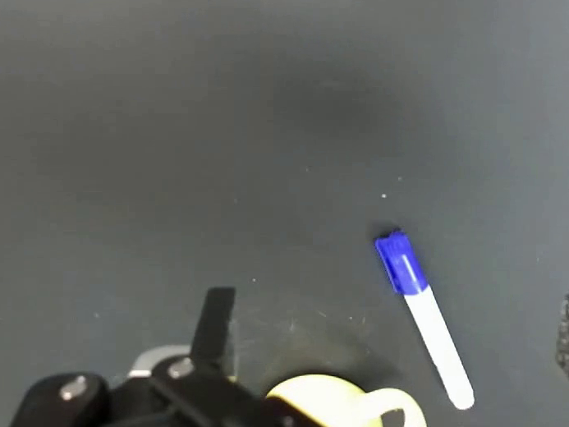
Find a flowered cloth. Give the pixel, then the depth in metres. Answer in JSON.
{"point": null, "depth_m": null}
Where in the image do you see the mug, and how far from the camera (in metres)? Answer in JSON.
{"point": [327, 403], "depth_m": 0.391}
